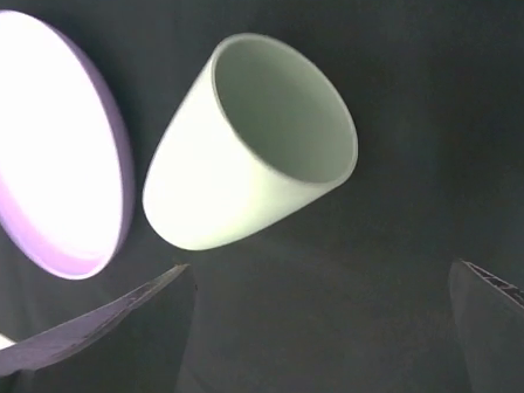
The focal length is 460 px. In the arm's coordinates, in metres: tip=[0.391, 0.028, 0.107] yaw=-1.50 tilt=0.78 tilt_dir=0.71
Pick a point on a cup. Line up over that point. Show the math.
Cup: at (260, 139)
Going straight down, the gripper lands at: (414, 215)
Gap right in the picture ≈ -0.089 m
Gap up in the picture ≈ 0.032 m
Picture right, in the arm's axes = (cos(yaw), sin(yaw)) = (cos(-1.50), sin(-1.50)) = (0.071, -0.997)
Picture up, in the arm's axes = (-sin(yaw), cos(yaw)) = (0.997, 0.071)
Move = gap right × picture right + gap up × picture up = -0.089 × (0.071, -0.997) + 0.032 × (0.997, 0.071) = (0.026, 0.091) m
Goal = tip + move = (0.391, 0.028) + (0.026, 0.091) = (0.417, 0.119) m
Length of the move = √(0.026² + 0.091²) = 0.095 m
Lined up before moving (within 0.02 m)? 0.095 ≥ 0.02, so no
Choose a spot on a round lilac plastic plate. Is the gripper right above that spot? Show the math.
Round lilac plastic plate: at (47, 145)
Going straight down, the gripper lands at: (414, 215)
Gap right in the picture ≈ -0.310 m
Gap up in the picture ≈ 0.017 m
Picture right, in the arm's axes = (cos(yaw), sin(yaw)) = (cos(-1.50), sin(-1.50)) = (0.071, -0.997)
Picture up, in the arm's axes = (-sin(yaw), cos(yaw)) = (0.997, 0.071)
Move = gap right × picture right + gap up × picture up = -0.310 × (0.071, -0.997) + 0.017 × (0.997, 0.071) = (-0.005, 0.310) m
Goal = tip + move = (0.391, 0.028) + (-0.005, 0.310) = (0.386, 0.338) m
Length of the move = √((-0.005)² + 0.310²) = 0.310 m
Lined up (within 0.02 m)? 0.310 ≥ 0.02, so no
